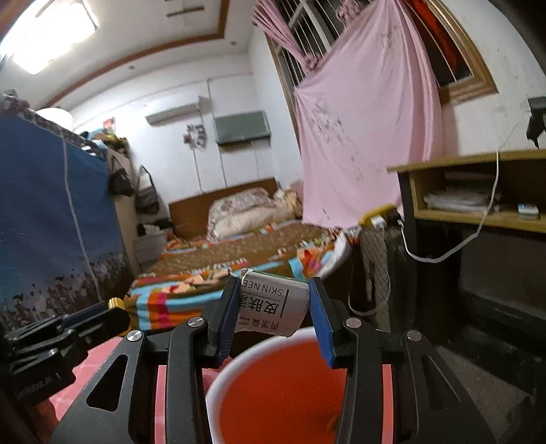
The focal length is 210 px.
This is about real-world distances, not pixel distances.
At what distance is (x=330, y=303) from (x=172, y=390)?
0.08 metres

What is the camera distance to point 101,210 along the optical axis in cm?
137.0

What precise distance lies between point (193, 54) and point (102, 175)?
2.30 m

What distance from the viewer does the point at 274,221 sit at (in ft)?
7.08

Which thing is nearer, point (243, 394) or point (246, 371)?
point (243, 394)

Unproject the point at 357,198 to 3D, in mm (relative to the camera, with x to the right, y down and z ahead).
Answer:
(552, -187, 1247)

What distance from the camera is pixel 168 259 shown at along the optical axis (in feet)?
5.21

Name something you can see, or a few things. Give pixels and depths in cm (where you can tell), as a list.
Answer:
- blue wardrobe [44, 218]
- small white carton [273, 309]: 11.0 cm

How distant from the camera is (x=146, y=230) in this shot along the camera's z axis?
212.1 centimetres

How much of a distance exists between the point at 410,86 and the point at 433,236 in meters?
0.65

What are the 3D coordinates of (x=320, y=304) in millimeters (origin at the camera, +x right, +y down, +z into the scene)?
(23, 35, 91)

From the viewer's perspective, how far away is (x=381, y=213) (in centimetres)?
71.4

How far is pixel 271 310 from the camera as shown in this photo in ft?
0.36

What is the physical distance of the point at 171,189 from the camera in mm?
2498

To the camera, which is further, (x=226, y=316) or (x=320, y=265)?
(x=320, y=265)

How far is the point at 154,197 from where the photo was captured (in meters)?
2.38

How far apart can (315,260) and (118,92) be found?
11.948 feet

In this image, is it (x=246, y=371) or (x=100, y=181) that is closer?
(x=246, y=371)
